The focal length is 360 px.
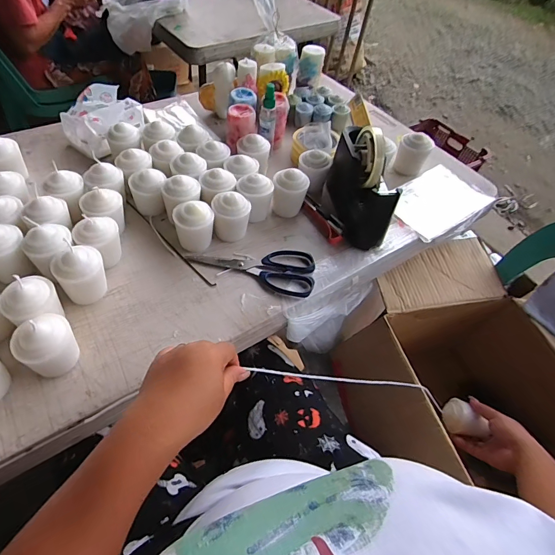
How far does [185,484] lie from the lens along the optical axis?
0.499 metres

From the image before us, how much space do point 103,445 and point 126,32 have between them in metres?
1.289

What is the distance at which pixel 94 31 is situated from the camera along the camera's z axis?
49.81 inches

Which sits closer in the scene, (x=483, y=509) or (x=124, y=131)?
(x=483, y=509)

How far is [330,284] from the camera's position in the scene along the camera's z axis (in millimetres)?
531

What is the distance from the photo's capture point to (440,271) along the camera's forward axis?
27.97 inches

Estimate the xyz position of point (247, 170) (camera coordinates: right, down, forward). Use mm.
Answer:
(-51, -173, 578)

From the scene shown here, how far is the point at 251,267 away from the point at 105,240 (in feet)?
0.658

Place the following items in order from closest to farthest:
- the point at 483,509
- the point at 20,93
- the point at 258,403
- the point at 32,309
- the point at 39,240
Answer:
the point at 483,509
the point at 32,309
the point at 39,240
the point at 258,403
the point at 20,93

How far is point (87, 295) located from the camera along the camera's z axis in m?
0.444

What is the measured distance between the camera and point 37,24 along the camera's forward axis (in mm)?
1092

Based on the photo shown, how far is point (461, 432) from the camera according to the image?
66.6 cm

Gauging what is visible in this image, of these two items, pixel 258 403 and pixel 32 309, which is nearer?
pixel 32 309

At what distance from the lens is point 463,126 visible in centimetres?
236.0

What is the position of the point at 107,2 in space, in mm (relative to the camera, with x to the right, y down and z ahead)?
(-540, -872, 1075)

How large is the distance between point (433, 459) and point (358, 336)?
20.8 cm

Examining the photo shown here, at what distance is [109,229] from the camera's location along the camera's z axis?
1.528 feet

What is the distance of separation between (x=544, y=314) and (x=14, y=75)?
1.664 meters

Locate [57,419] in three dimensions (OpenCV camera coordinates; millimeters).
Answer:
(-234, 149, 372)

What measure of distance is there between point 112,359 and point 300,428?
0.270 metres

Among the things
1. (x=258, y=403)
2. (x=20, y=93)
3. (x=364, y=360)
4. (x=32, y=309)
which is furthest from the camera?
(x=20, y=93)

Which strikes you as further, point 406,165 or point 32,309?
point 406,165

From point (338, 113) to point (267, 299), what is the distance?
480 millimetres
